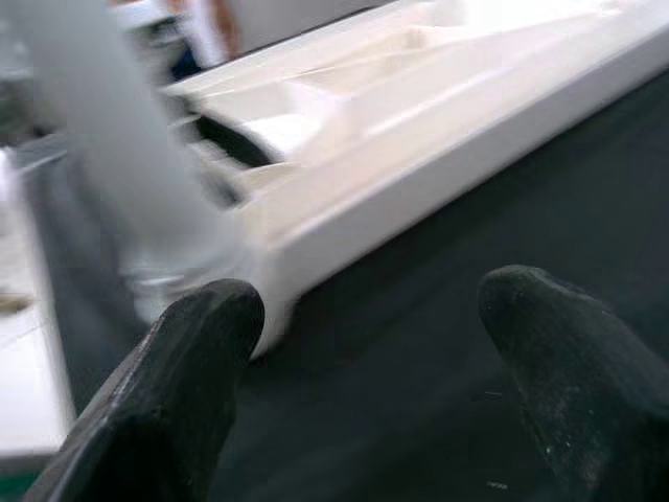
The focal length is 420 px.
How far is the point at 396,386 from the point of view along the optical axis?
0.145m

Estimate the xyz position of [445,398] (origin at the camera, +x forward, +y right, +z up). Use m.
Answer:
(0.137, 0.036, -0.050)

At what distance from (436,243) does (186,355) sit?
145 millimetres

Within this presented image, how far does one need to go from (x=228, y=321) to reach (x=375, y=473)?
75 millimetres

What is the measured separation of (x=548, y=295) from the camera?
0.254 feet

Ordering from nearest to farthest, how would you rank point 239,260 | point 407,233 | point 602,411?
point 602,411 < point 239,260 < point 407,233

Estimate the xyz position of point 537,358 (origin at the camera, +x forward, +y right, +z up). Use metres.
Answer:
(0.077, 0.037, -0.020)

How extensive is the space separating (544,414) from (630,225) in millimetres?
150

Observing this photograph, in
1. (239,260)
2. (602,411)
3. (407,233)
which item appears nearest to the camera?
(602,411)

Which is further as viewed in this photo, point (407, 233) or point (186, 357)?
point (407, 233)

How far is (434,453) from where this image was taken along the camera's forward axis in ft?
0.405

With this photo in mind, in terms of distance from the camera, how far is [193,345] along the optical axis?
0.068 metres

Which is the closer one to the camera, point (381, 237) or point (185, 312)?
point (185, 312)

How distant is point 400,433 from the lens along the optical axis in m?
0.131

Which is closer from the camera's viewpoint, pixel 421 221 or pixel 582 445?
pixel 582 445

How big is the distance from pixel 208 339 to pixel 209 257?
2.66 inches

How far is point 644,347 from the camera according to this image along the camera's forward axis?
0.065 m

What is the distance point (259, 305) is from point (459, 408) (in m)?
0.076

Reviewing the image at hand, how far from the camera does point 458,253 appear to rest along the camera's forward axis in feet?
0.609

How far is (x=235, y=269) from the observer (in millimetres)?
140

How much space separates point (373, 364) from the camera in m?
0.153

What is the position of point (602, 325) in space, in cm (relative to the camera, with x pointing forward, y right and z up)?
(6.7, 4.3, -1.3)

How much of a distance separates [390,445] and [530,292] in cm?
7.3
